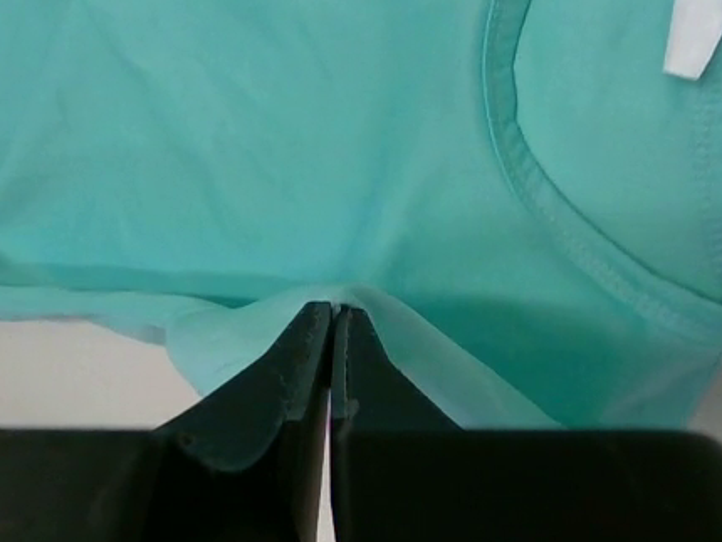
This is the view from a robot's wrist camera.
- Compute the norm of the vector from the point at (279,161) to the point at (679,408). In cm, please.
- 19.7 cm
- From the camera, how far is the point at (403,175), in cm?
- 27.5 cm
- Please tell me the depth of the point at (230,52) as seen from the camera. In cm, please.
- 30.7 cm
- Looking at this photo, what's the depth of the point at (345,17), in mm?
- 270 mm
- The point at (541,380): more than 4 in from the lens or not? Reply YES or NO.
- YES
